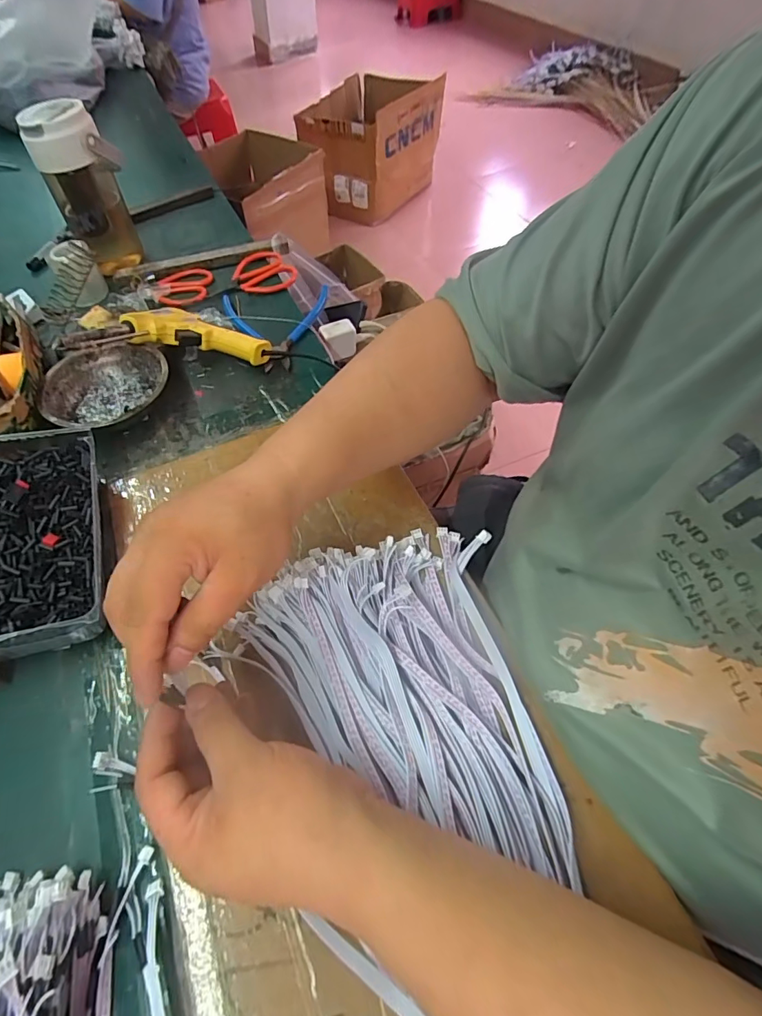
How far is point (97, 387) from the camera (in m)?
0.479
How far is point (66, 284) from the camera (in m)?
0.601
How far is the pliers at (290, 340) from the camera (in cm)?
55.3
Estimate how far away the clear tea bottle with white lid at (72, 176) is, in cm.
61.2
